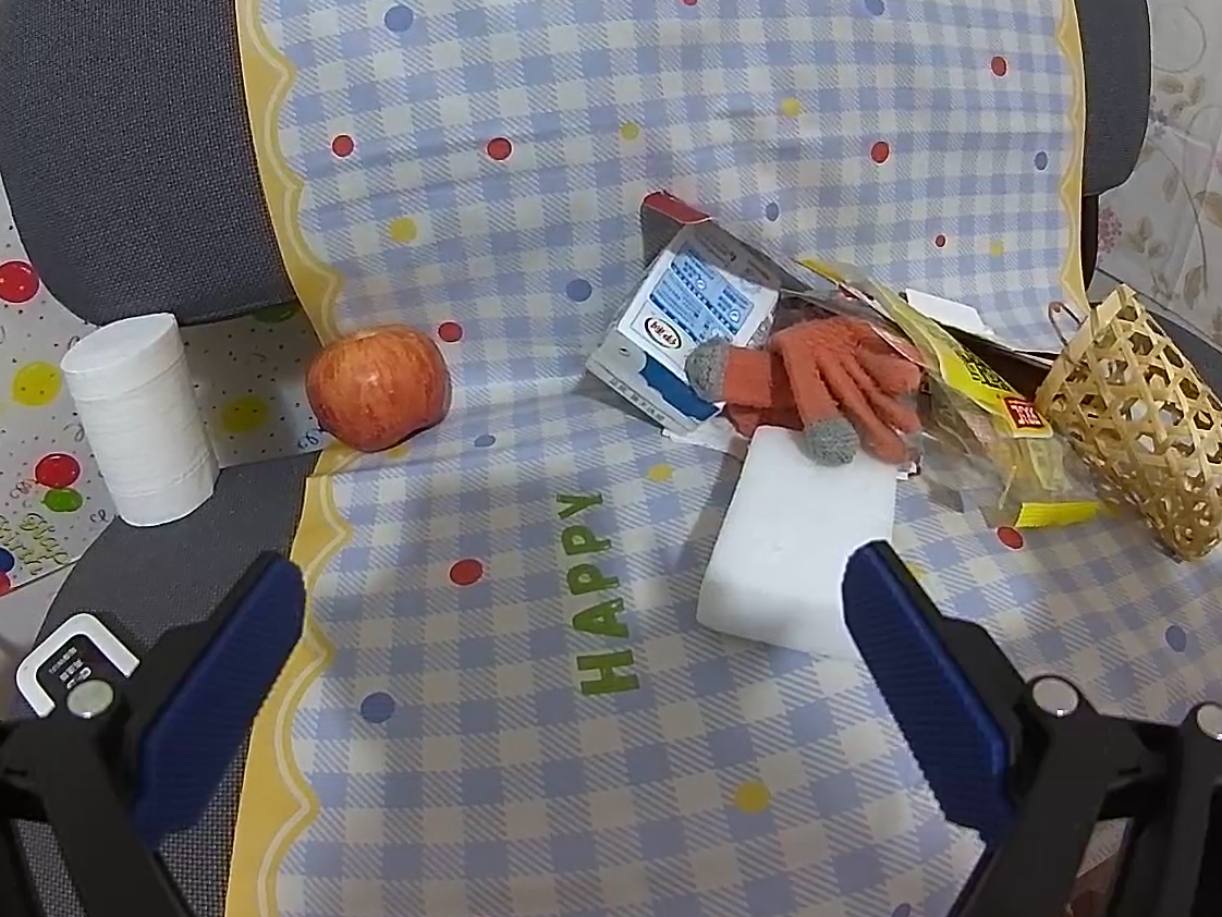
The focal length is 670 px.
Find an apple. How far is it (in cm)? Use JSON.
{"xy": [377, 388], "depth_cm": 35.2}
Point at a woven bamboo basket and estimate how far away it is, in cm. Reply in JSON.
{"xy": [1127, 427], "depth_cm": 24.5}
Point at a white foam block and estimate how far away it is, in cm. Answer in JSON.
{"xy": [801, 515], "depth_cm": 25.1}
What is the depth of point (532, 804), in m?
0.205
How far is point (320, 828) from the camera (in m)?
0.196
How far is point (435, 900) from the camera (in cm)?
17.5
